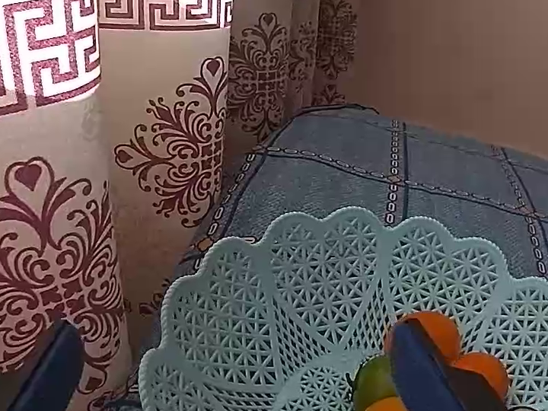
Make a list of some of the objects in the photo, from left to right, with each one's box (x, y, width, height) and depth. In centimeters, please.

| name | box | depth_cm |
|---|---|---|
| orange fruit | [384, 311, 77, 51] | 21.3 |
| orange fruit | [450, 352, 59, 48] | 18.7 |

